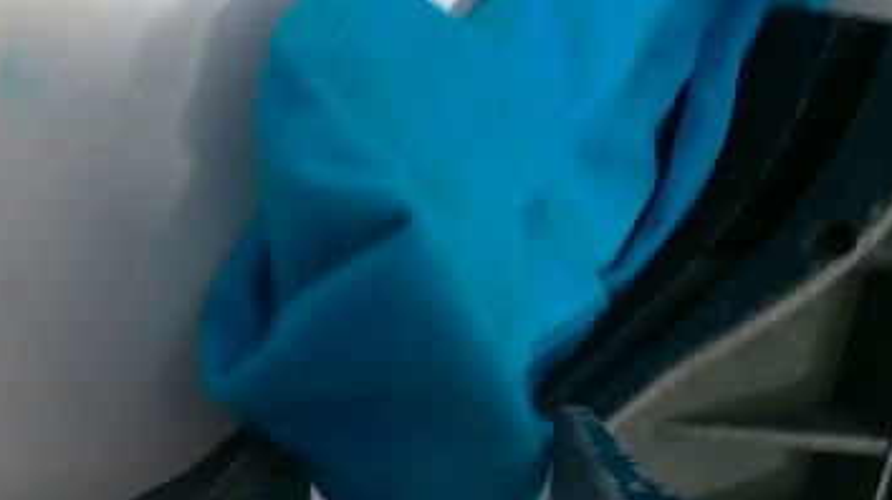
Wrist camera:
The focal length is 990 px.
how far is the blue cloth located at 468,188 away from the gripper tips
(A) 0.080 metres
(B) 0.038 metres
B
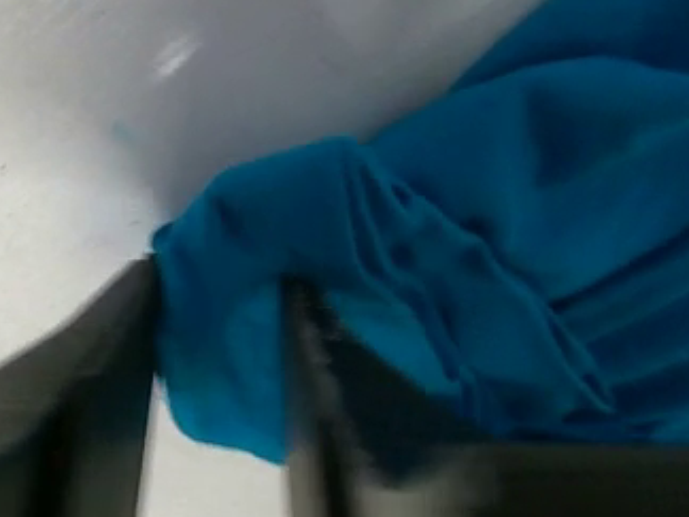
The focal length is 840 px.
how far is the blue cloth located at 653,230 away from the gripper tips
(A) 0.084 metres
(B) 0.049 metres
(C) 0.145 metres
A
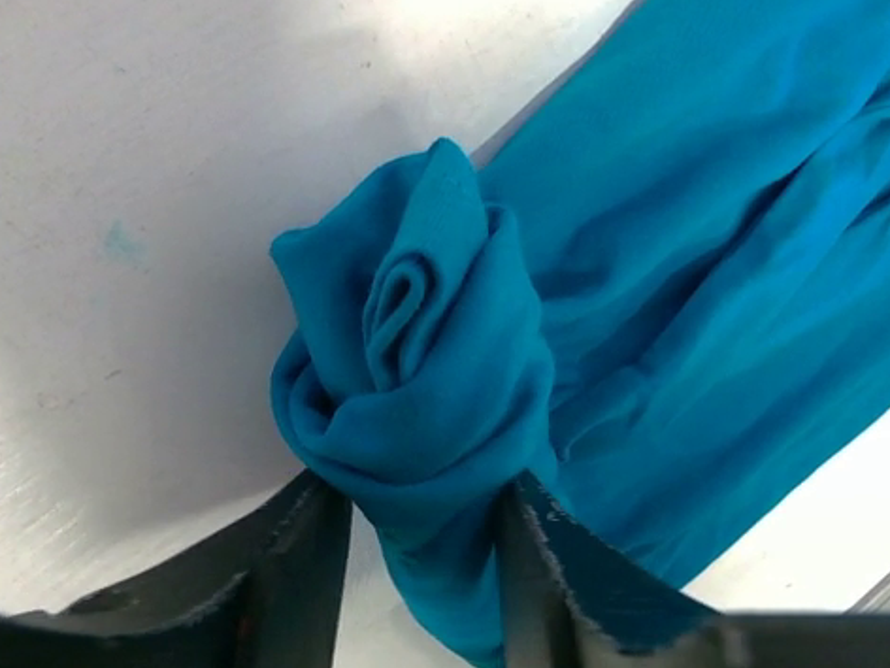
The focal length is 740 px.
how far is the blue cloth located at 783,197 away from the gripper tips
(A) 0.148 metres
(B) 0.102 metres
B
